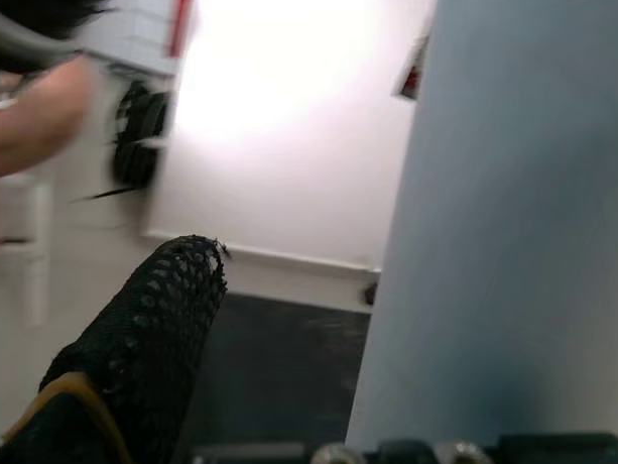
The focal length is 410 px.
**What's the range from the camera to the point at (418,408)? No need to be exact.**
0.07m.

**quick q: the point at (454,187) under 0.08m from the cam?**
Yes.

**Estimate the camera's range to the point at (488,358). No need to be exact.**
0.07m.

**Tell me the distance from the camera to the point at (522,345). No need to be exact.**
0.07m.

